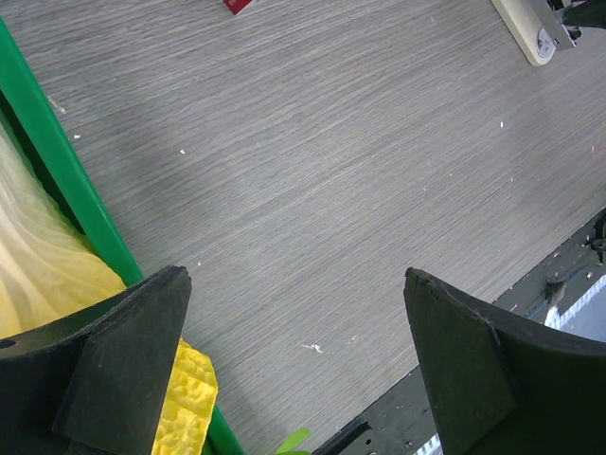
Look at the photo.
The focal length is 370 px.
From fingertips to the green tray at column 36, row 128, what's the distance? Use millimeters. Format: JSON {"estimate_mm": 114}
